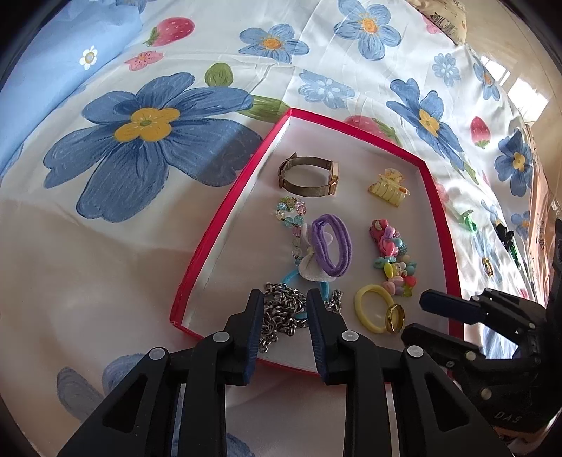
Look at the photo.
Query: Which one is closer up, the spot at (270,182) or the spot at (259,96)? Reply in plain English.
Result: The spot at (270,182) is nearer the lens.
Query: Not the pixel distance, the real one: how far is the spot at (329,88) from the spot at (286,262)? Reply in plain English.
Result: 35.1 centimetres or so.
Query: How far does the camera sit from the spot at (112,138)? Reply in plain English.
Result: 16.6 centimetres.
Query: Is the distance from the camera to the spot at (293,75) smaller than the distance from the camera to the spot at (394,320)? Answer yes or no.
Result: no
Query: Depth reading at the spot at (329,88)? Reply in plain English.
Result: Around 32.4 centimetres.
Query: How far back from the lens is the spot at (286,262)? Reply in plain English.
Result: It's 16.0 centimetres away.
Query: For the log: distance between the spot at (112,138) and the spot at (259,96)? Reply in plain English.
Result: It's about 21.3 centimetres.
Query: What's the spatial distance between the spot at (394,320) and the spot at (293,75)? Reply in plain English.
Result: About 39.6 centimetres.
